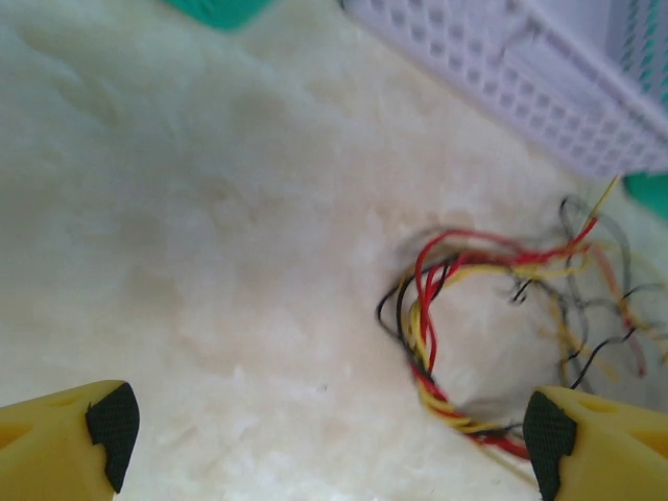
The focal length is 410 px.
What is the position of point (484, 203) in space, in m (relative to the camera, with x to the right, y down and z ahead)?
(0.106, -0.034, 0.275)

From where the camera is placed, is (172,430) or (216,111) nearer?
(172,430)

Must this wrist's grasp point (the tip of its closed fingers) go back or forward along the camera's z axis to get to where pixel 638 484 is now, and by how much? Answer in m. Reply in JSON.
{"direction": "back", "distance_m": 0.032}

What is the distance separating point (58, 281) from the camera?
0.537ft

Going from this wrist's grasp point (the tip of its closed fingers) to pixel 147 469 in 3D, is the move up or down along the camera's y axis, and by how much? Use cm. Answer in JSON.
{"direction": "down", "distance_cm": 5.5}

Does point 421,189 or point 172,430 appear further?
point 421,189

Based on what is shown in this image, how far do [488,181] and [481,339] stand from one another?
4.21 inches

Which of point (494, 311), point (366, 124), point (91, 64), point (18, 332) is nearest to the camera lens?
point (18, 332)

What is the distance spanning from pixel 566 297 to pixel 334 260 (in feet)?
0.635

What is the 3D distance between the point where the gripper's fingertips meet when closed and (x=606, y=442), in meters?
0.053

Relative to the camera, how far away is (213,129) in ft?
0.654

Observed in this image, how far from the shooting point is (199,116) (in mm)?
197

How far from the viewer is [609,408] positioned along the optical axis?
77 mm

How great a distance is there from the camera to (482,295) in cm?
26.4

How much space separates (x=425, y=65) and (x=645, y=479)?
0.816ft

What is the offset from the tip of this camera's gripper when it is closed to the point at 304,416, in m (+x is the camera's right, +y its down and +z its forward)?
(-0.012, 0.046, 0.108)

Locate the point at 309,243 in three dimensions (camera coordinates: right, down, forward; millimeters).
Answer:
(-9, -5, 215)

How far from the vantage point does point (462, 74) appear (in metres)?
0.251

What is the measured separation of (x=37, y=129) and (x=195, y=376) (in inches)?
4.82

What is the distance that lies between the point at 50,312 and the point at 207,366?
6.6 cm

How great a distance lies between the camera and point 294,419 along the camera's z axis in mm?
200

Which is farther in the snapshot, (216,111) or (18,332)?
(216,111)

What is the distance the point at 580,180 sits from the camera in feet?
1.072

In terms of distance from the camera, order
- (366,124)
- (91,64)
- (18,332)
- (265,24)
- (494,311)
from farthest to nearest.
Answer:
(494,311), (366,124), (265,24), (91,64), (18,332)

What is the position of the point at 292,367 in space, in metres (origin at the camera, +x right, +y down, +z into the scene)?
(-0.017, 0.056, 0.203)

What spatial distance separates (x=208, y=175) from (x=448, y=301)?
0.157 metres

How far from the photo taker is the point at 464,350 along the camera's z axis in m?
0.253
